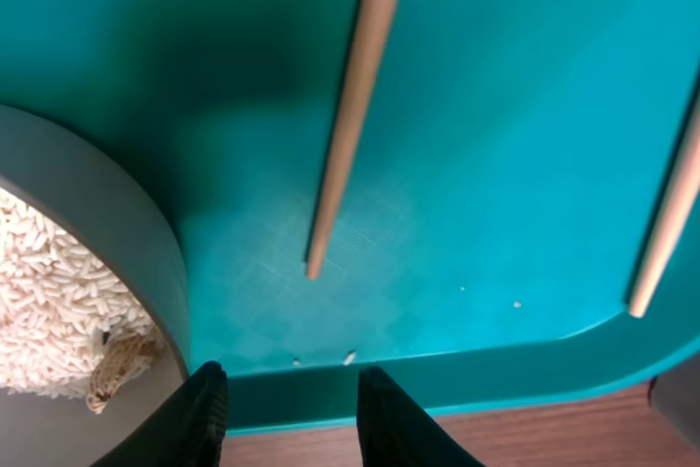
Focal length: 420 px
Q: In the photo, does the wooden chopstick seen at column 363, row 78 appear to the left of the hand? Yes or no?
A: no
Q: by how far is the wooden chopstick seen at column 363, row 78 above or below the gripper axis in the wrist cam image
I need it in meters.
A: 0.062 m up
Q: I need the approach-axis distance from the fingertips to the wooden chopstick seen at column 363, row 78. I need it in meters.
A: ~0.034 m
